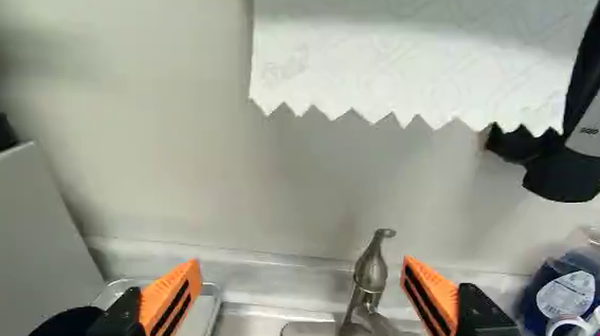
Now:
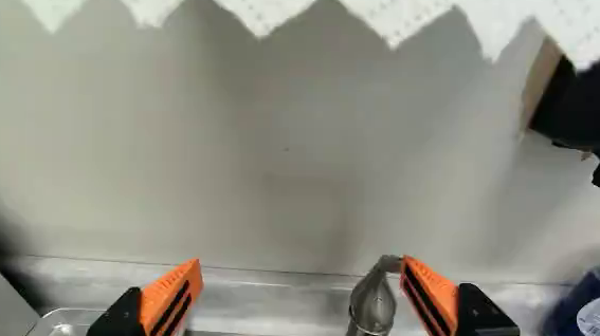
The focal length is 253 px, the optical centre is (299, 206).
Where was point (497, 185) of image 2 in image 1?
[465, 190]
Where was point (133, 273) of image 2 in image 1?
[184, 252]
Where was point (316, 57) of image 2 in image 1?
hidden
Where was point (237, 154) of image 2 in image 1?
[275, 162]
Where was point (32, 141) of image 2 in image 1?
[126, 147]
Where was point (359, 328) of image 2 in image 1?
[360, 288]
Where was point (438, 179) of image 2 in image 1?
[421, 184]
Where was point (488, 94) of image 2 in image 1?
[453, 125]
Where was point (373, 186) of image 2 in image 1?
[372, 188]
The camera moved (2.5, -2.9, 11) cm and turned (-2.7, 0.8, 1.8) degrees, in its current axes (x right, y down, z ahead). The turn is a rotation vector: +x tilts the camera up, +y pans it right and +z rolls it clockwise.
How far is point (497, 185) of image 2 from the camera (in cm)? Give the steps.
In image 1: (465, 190)
Lens distortion: small
Corrected for the turn = (465, 190) rotated by (2.7, -0.8, -1.8) degrees = (460, 173)
Parallax in x = 460 − 497 = -37 px
Pixels from centre = 460 − 299 = 161 px
Depth = (focal length × move right − pixels from centre × move ahead) ÷ parallax = (253 × 2.5 − 161 × 11) ÷ (-37) = (632.5 − 1771) ÷ (-37) = -1138.5 ÷ (-37) = 30.8 cm
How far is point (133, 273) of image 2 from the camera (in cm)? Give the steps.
In image 1: (184, 252)
Lens distortion: small
Corrected for the turn = (184, 252) rotated by (2.7, -0.8, -1.8) degrees = (182, 244)
Parallax in x = 182 − 133 = 49 px
Pixels from centre = 182 − 299 = -117 px
Depth = (focal length × move right − pixels from centre × move ahead) ÷ parallax = (253 × 2.5 − (-117) × 11) ÷ 49 = (632.5 − (-1287)) ÷ 49 = 1919.5 ÷ 49 = 39.2 cm
